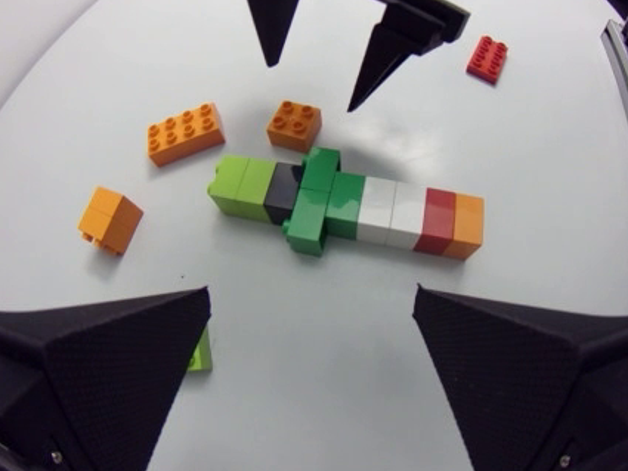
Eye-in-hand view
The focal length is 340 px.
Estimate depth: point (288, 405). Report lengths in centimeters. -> Roughly 18.7 centimeters from the viewpoint.
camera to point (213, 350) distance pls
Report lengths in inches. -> It's roughly 8.0 inches from the lens.
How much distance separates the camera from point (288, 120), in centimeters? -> About 23.7 centimeters.
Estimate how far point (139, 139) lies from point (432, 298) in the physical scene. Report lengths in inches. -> Roughly 11.1 inches.
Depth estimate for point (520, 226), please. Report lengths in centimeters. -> Somewhere near 21.2 centimeters.
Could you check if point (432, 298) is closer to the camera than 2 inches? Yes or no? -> No.
